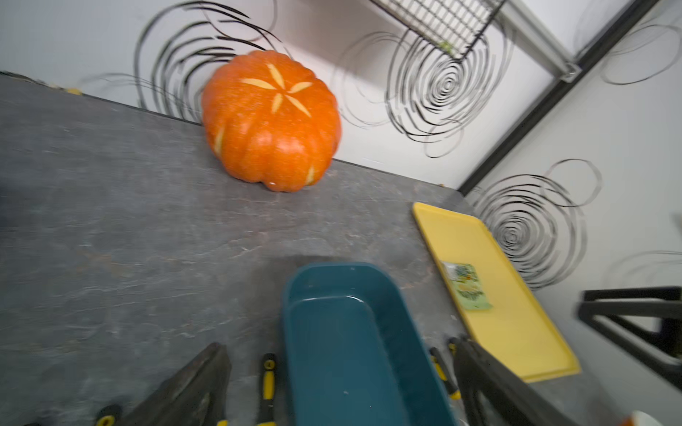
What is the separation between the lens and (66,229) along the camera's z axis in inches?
10.48

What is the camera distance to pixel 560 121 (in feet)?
2.194

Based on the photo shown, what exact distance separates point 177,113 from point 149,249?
0.310m

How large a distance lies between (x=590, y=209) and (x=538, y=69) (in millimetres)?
360

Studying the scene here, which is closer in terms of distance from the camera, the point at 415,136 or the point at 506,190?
the point at 415,136

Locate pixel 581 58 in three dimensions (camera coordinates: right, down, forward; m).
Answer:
(0.612, -0.368, 0.620)

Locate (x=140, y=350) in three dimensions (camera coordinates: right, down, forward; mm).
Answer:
(-190, 122, 229)

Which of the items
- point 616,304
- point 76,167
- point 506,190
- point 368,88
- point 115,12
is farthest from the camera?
point 506,190

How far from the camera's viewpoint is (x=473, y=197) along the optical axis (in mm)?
861

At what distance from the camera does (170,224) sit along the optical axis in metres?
0.320

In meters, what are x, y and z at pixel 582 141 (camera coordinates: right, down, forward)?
(0.619, -0.171, 0.623)

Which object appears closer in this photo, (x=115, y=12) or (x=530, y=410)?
(x=530, y=410)

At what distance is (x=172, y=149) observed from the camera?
402mm

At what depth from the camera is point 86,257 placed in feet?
0.846

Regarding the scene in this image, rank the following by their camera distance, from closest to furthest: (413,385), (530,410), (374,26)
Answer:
1. (530,410)
2. (413,385)
3. (374,26)

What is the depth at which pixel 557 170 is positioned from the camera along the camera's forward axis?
2.169ft

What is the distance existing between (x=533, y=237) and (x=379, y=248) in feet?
1.706

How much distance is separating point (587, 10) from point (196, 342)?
957 millimetres

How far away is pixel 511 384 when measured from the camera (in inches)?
2.67

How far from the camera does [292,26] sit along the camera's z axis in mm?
446

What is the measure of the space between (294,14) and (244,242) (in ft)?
1.266

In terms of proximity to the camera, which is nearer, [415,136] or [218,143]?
[218,143]

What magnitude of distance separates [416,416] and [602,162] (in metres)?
0.706
